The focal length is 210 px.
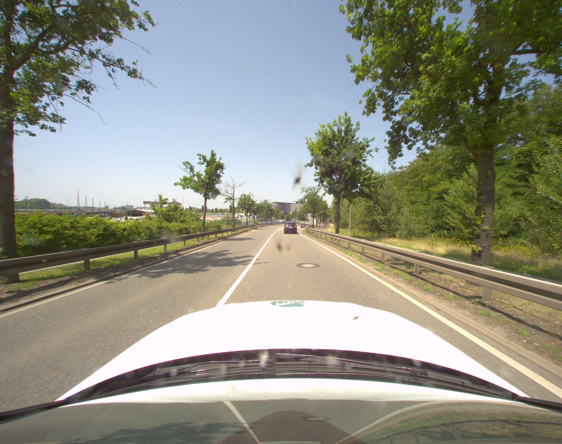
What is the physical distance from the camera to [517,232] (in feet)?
41.1

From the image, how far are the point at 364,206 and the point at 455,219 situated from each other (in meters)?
8.16

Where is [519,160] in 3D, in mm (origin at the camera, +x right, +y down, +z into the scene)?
(16483, -4144, 14752)

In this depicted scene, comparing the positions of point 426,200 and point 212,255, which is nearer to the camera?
point 212,255

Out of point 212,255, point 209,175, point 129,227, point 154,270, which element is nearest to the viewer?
point 154,270

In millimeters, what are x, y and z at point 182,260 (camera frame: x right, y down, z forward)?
(-4105, 1580, 8420)

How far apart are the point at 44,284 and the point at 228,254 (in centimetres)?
604

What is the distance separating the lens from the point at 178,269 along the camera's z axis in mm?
6865

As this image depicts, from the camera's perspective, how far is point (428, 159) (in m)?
7.15

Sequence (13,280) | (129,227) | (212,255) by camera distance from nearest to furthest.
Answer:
1. (13,280)
2. (212,255)
3. (129,227)

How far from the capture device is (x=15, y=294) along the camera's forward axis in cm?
413

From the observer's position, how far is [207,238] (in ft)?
57.0

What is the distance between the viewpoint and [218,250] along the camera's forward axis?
11609mm

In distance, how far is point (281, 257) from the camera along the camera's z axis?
9.03 metres

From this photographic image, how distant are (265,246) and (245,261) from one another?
16.9ft

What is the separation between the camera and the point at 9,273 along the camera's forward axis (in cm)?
412

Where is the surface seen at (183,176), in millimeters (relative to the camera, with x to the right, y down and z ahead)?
(-7667, -3338, 15979)

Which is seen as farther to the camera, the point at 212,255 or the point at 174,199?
the point at 174,199

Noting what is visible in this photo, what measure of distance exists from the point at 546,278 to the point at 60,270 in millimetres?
13603

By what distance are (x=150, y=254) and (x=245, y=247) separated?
514 centimetres

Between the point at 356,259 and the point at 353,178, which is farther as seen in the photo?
the point at 353,178

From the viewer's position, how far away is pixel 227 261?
27.0 ft

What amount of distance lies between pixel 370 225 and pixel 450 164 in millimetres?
8644
